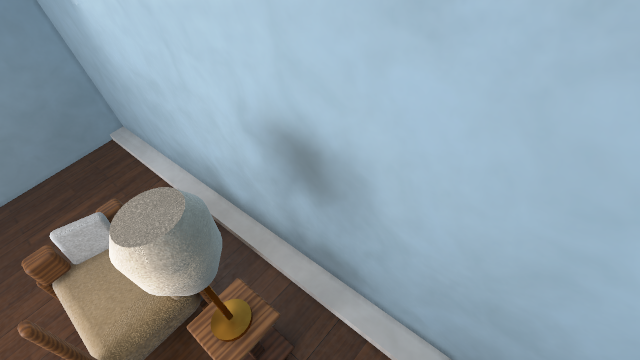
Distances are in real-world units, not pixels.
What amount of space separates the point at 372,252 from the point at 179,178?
2707 mm

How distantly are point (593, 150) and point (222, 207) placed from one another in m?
3.169

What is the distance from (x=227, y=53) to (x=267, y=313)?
153.3cm

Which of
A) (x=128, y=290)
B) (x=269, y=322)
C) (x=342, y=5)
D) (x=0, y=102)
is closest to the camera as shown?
(x=342, y=5)

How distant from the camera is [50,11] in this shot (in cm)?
375.1

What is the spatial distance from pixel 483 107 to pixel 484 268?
764 millimetres

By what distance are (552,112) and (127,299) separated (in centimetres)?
272.8

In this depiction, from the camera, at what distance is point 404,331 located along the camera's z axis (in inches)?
96.17

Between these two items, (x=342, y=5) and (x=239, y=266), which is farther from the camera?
(x=239, y=266)

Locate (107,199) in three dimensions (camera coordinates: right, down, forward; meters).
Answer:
(-2.445, 0.224, 4.106)

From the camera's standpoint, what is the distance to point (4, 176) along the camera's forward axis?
13.960 ft

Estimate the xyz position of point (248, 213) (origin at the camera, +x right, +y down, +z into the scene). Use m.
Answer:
(-0.687, 0.322, 3.430)

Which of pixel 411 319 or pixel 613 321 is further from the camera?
pixel 411 319

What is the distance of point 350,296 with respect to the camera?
2684mm

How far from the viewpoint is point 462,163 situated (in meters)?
1.198

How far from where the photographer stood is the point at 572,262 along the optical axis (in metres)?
1.144

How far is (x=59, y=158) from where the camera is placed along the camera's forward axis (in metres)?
4.612

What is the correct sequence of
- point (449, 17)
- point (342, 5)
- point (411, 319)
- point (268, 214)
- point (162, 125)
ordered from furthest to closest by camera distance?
point (162, 125)
point (268, 214)
point (411, 319)
point (342, 5)
point (449, 17)

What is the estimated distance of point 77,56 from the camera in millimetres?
4230

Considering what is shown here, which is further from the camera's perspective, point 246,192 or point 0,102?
point 0,102

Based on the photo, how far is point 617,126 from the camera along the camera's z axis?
0.813 m

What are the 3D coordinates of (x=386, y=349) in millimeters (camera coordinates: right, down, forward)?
(444, 1131, 2381)

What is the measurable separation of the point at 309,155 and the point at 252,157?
2.298 feet
